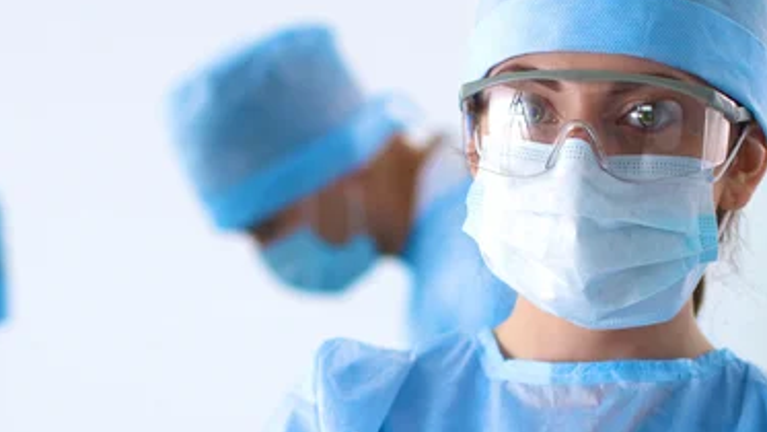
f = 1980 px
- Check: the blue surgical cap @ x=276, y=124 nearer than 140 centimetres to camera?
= no
